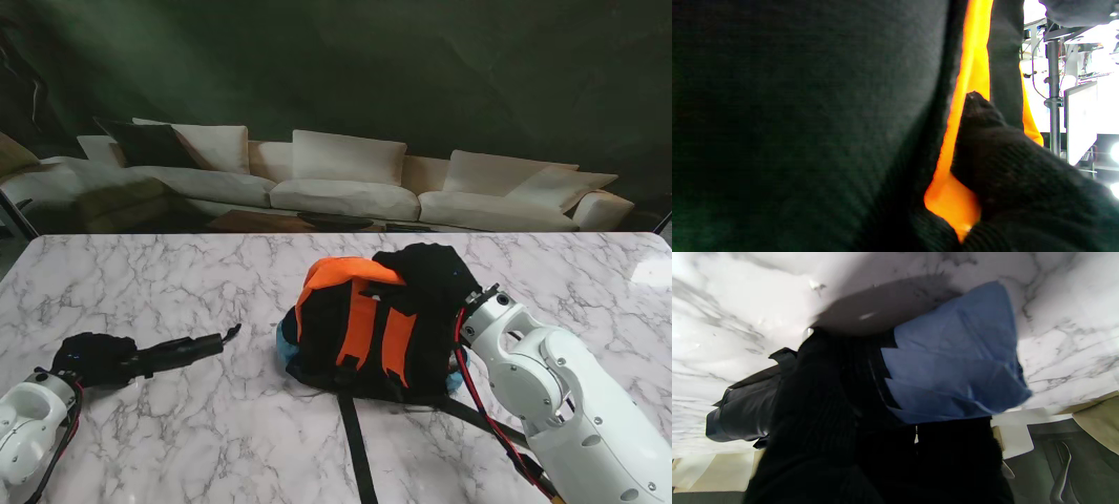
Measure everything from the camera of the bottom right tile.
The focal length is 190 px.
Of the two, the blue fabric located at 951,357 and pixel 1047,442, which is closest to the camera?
The blue fabric located at 951,357
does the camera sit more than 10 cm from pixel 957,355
No
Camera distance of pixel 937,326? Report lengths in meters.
About 0.079 m
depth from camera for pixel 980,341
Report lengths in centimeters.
About 7.4 cm
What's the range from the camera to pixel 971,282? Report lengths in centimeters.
About 8.0 cm
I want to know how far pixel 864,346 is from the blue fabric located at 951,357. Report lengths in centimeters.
About 4.3 cm
